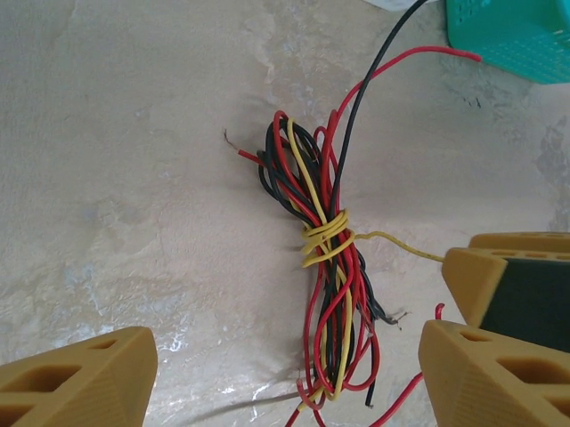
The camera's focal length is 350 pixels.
The teal basket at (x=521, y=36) left of the gripper? No
How far forward, along the gripper's axis, is the teal basket from the tips of the jaws? 0.251 m
